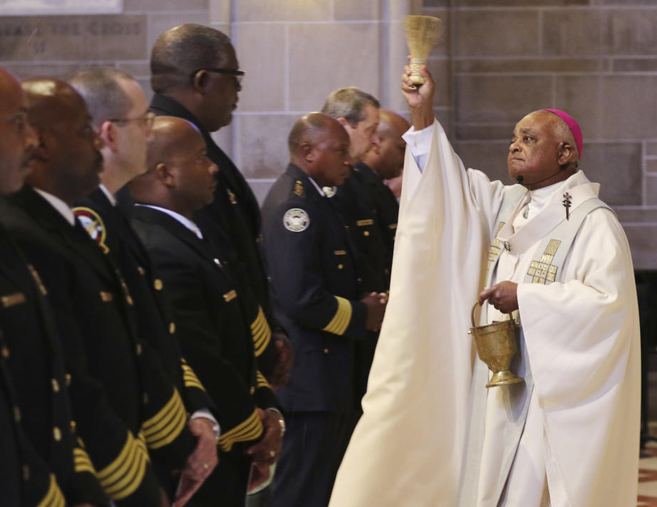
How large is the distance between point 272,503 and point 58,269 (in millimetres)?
5025

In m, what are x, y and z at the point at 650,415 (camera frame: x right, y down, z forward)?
(2.80, 1.41, 18.06)

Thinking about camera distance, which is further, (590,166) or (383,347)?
(590,166)

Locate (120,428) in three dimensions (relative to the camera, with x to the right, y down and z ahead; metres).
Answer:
(-0.45, 0.38, 4.50)

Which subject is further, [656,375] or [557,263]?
[656,375]

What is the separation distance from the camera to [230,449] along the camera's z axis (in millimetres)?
6495

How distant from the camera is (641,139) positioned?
1834cm

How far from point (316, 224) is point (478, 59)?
883 centimetres

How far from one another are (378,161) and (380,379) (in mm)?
3869

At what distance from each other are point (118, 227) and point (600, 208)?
332cm

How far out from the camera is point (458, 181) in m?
8.79

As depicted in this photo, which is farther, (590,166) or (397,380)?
(590,166)

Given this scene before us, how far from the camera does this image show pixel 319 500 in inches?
375

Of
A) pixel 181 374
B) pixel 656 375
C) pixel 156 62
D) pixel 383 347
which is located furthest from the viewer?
pixel 656 375

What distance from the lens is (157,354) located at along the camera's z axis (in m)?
5.25

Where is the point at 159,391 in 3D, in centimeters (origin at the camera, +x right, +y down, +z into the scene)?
(-42, 34, 510)

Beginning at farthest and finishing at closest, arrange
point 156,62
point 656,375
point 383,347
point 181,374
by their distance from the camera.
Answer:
point 656,375
point 383,347
point 156,62
point 181,374

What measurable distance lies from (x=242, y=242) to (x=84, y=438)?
9.72ft

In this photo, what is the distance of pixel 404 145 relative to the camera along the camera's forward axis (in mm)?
12274

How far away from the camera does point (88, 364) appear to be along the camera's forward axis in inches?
187

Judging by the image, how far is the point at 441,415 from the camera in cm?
847

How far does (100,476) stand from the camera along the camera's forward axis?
4496 mm

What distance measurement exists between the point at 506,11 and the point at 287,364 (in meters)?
11.0
